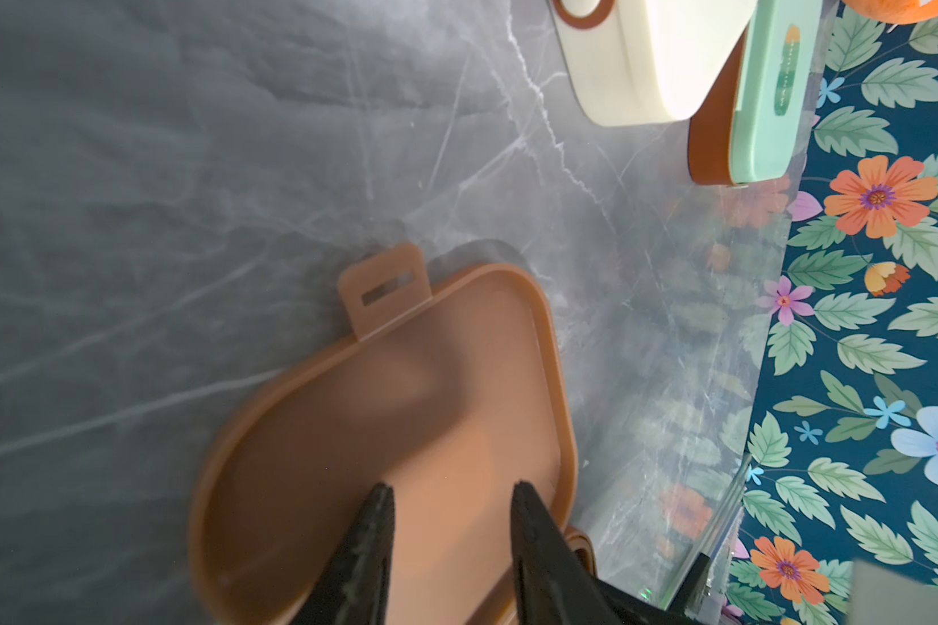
> What is the vertical displacement of the lid at (x=428, y=405) from the gripper axis in the gripper's frame (inches)?
Up 0.6 inches.
> What distance is the mint green case at (x=781, y=34) from the robot's fingertips (inches)?
~9.3 inches.
> How deep is the lid at (x=428, y=405) relative to the fingertips, in the gripper's pointing direction (inches)?
~0.6 inches.
> lateral delta fingertips to the lid at (x=428, y=405)
[inches]
Left 0.3 inches.
